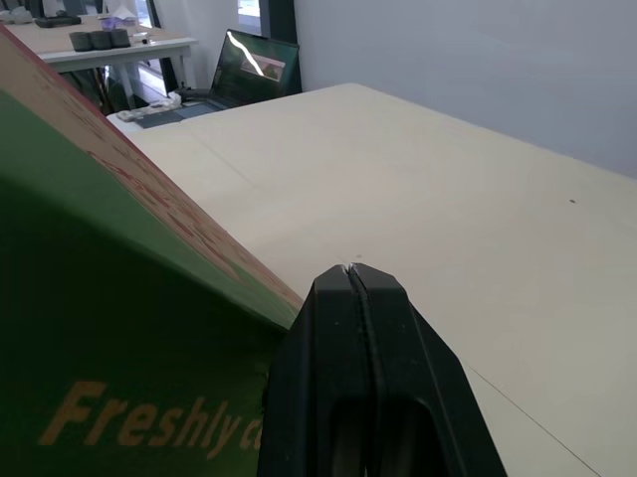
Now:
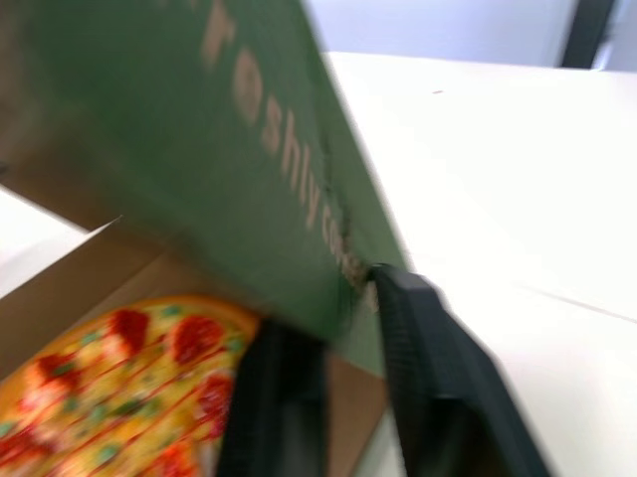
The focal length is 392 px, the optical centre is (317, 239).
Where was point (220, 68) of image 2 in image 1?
moved
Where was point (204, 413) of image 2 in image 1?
hidden
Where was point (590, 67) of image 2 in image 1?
out of view
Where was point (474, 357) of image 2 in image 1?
on the gripper
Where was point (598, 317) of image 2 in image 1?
out of view
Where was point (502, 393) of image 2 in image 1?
on the gripper
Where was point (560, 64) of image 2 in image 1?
out of view
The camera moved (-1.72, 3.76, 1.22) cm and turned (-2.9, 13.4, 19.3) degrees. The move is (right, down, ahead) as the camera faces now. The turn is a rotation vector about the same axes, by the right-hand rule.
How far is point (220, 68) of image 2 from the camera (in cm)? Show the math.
Match in image 1: it moved, so can't triangulate
Depth: about 6.3 cm
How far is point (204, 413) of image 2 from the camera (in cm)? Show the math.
Match in image 1: hidden, so can't triangulate
Depth: about 19.4 cm
